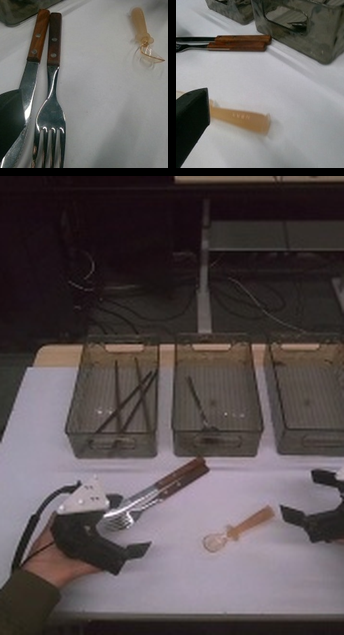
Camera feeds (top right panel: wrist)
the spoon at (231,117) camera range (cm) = 16.4
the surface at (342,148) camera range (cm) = 13.9
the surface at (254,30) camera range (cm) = 29.1
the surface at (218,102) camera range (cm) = 19.7
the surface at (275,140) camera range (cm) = 15.5
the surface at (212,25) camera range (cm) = 33.5
